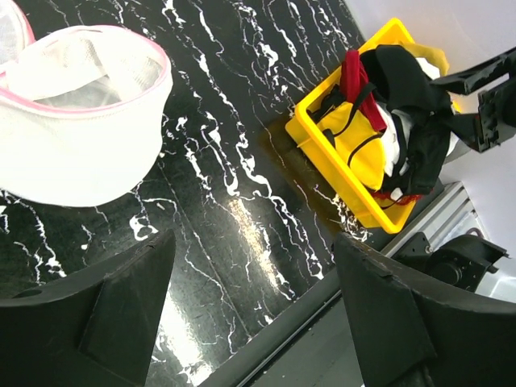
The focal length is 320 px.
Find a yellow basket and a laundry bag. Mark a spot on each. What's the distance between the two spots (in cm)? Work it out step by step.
Yellow basket: at (366, 207), depth ≈ 48.2 cm
Laundry bag: at (85, 92), depth ≈ 32.3 cm
Difference in the image plane ≈ 36.7 cm
Depth difference = 48.2 − 32.3 = 15.9 cm
Distance = √(difference in the image plane² + depth difference²) = √(36.7² + 15.9²) = 40.0 cm
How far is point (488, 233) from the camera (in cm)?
71.1
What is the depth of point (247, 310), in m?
0.40
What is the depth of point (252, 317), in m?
0.40
